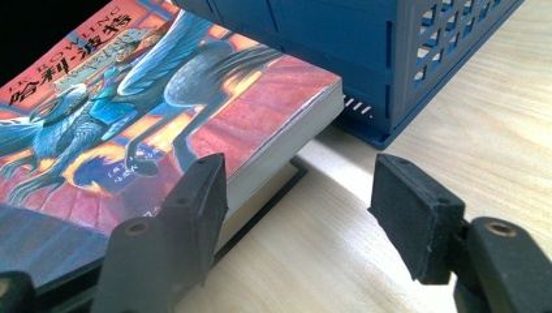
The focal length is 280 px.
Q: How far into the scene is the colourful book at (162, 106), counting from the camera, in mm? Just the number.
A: 149
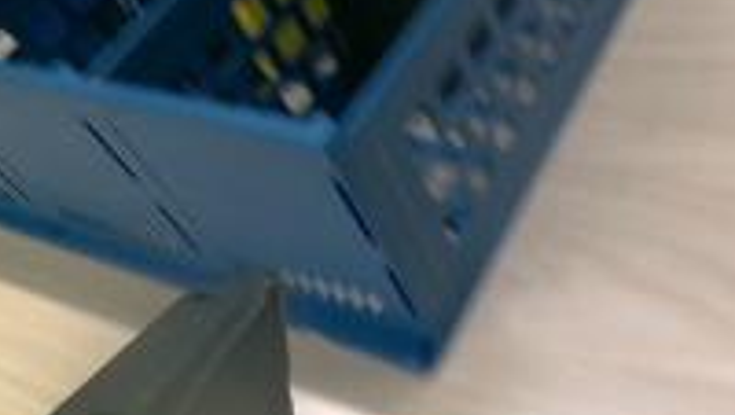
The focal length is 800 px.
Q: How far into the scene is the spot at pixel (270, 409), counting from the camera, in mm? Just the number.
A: 95
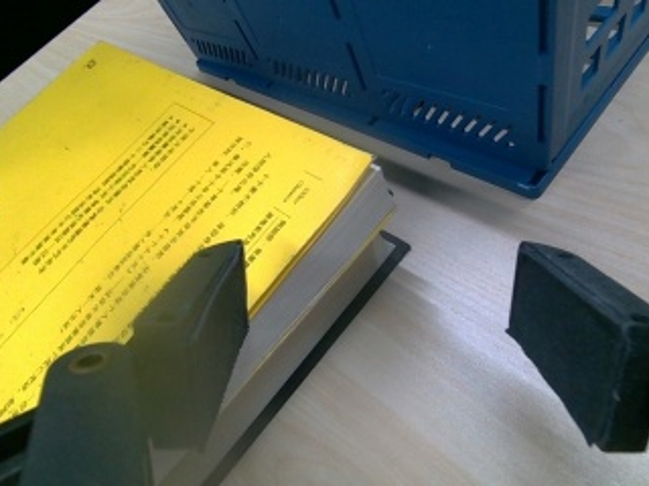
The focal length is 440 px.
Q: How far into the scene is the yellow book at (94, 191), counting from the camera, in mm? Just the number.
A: 180
